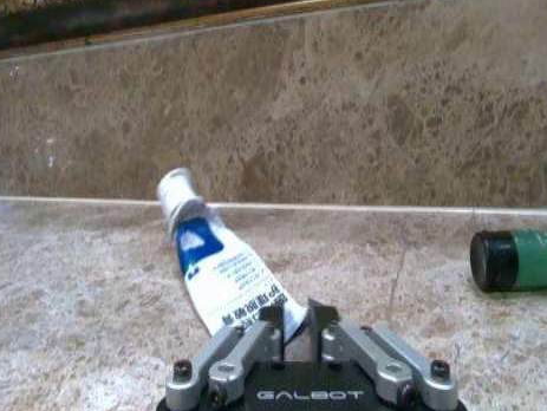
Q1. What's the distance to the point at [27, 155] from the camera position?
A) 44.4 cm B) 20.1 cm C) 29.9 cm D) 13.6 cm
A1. A) 44.4 cm

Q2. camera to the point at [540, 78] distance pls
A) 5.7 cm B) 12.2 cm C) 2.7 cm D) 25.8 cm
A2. D) 25.8 cm

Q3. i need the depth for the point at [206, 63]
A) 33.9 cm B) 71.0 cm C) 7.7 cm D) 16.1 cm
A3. A) 33.9 cm

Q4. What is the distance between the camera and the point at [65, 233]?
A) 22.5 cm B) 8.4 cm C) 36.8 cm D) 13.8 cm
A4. C) 36.8 cm

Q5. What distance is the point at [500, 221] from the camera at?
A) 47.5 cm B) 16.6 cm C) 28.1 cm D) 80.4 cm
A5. C) 28.1 cm

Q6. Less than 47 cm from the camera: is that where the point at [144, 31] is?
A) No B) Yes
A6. B) Yes

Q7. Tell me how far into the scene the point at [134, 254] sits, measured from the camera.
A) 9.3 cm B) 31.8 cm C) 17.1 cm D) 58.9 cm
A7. B) 31.8 cm

